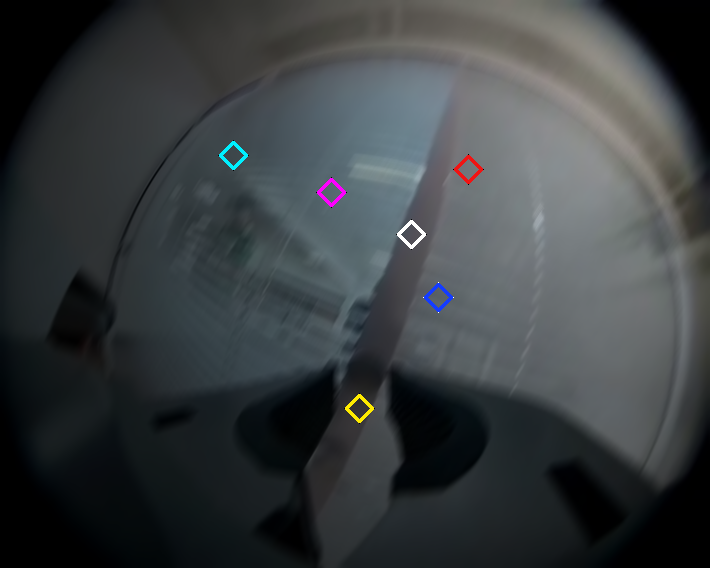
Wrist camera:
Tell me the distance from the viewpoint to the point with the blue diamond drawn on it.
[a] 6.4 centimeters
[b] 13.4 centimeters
[b] 13.4 centimeters
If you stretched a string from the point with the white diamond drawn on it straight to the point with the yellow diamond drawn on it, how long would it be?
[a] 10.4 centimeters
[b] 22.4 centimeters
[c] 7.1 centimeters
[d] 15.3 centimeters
[d] 15.3 centimeters
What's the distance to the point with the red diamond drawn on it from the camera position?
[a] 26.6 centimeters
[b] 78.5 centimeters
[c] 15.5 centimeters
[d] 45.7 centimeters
[c] 15.5 centimeters
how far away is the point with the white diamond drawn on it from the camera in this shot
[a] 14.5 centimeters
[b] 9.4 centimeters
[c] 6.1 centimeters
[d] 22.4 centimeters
[a] 14.5 centimeters
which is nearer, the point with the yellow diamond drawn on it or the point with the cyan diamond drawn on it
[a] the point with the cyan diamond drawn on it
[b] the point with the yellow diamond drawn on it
[b] the point with the yellow diamond drawn on it
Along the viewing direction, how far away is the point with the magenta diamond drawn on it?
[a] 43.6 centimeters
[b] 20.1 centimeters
[b] 20.1 centimeters
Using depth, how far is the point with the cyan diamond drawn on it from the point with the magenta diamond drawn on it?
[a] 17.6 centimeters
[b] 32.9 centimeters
[b] 32.9 centimeters
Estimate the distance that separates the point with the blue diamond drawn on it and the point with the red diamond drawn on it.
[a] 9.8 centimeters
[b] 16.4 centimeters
[b] 16.4 centimeters
